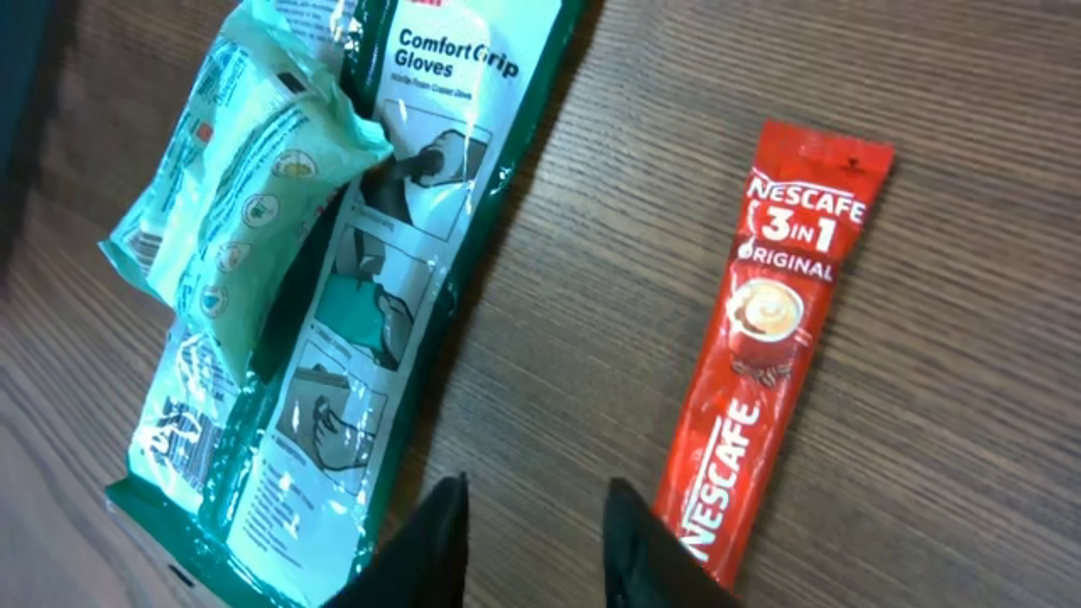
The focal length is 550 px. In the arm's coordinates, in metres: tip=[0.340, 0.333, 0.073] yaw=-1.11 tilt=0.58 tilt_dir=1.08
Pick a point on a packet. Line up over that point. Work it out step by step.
Packet: pixel (820, 171)
Spot straight below the gripper: (630, 423)
Gap right in the image: about 0.053 m
Gap up in the image: about 0.073 m
Image right, in the arm's axes = (cos(yaw), sin(yaw)) = (cos(-1.11), sin(-1.11)) = (0.445, -0.896)
Image up, in the arm's axes = (-sin(yaw), cos(yaw)) = (0.896, 0.445)
Move = gap right * image right + gap up * image up = 0.053 * (0.445, -0.896) + 0.073 * (0.896, 0.445) = (0.089, -0.015) m
New position = tip + move = (0.340, 0.333) + (0.089, -0.015) = (0.429, 0.318) m
Length of the move = sqrt(0.089^2 + (-0.015)^2) = 0.090 m
Already lined up (within 0.02 m)? 0.090 >= 0.02, so no
